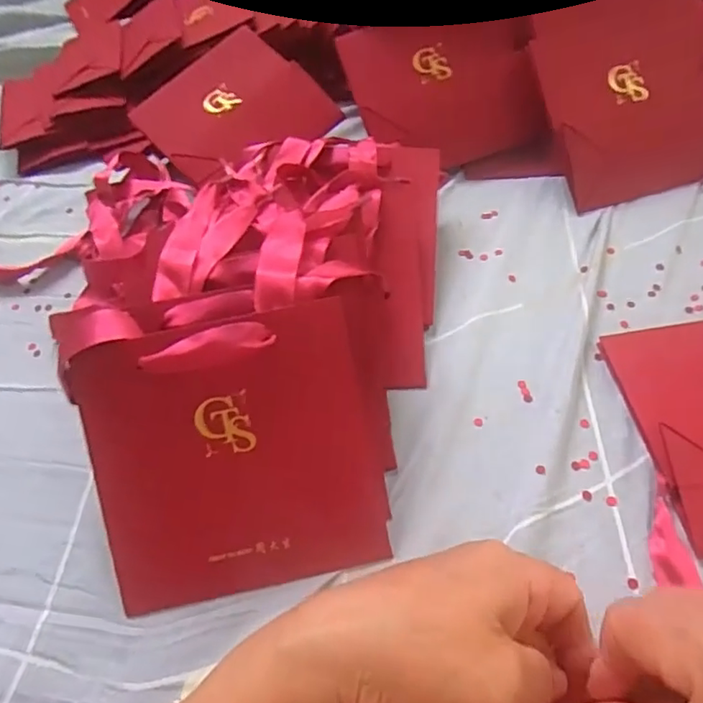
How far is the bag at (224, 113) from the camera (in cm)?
50.5
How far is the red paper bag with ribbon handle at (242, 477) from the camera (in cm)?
28.9
